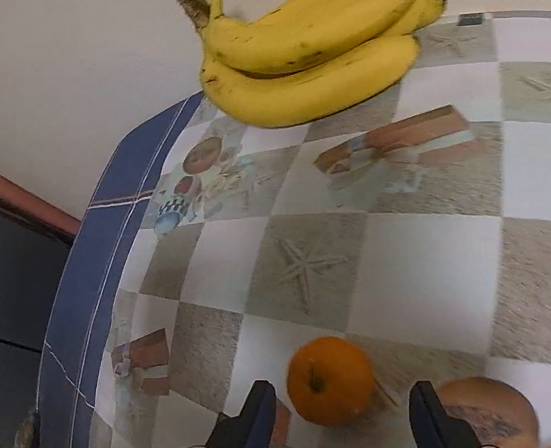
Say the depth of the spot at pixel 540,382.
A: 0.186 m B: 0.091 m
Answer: B
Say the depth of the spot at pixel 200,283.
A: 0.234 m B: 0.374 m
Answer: A
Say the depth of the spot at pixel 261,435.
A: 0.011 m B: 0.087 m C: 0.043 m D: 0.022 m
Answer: B
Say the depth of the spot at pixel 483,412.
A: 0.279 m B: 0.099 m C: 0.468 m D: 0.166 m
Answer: B
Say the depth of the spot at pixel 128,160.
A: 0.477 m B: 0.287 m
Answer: A
